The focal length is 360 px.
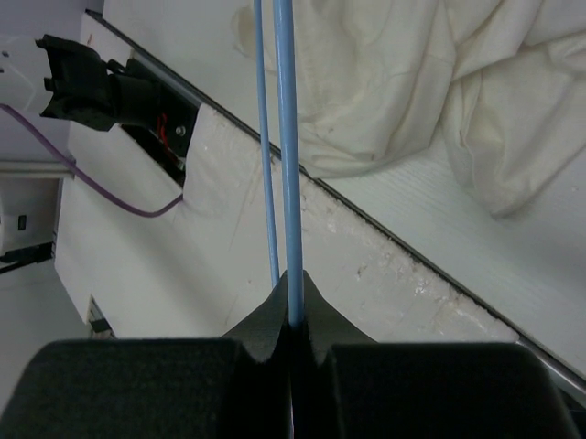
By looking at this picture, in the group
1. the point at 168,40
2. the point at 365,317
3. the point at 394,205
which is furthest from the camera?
the point at 168,40

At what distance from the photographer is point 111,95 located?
0.43 metres

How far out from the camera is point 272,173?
384 mm

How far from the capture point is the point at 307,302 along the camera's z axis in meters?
0.10

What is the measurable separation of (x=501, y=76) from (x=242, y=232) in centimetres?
29.6

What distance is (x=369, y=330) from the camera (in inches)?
12.78

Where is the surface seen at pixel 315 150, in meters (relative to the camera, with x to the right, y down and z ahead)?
(0.013, -0.064, 0.310)

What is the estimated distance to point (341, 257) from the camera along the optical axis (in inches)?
13.23

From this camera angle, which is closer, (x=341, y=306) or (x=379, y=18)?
(x=379, y=18)

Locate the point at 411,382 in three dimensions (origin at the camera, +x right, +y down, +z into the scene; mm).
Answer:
(10, 14, 31)

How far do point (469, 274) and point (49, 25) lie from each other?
756 mm

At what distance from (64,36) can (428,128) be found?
0.69 meters

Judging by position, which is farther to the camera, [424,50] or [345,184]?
[345,184]

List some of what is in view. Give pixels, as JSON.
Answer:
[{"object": "hanger", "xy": [287, 137]}]

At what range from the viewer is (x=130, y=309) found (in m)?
0.66

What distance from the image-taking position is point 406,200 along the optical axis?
0.29 m

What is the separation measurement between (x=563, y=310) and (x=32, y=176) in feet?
2.81

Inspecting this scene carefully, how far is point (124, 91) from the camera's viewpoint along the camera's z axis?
452 mm
